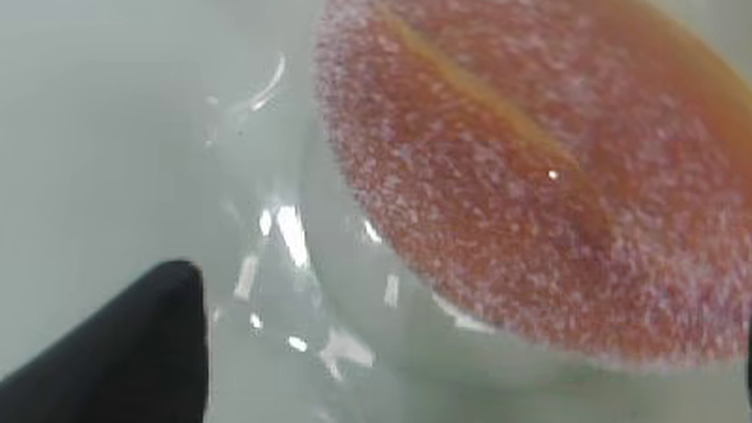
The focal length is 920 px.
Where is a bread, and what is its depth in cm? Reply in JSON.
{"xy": [548, 147], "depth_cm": 14.6}
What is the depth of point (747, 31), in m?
0.203
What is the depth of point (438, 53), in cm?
15.4
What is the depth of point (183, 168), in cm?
20.1
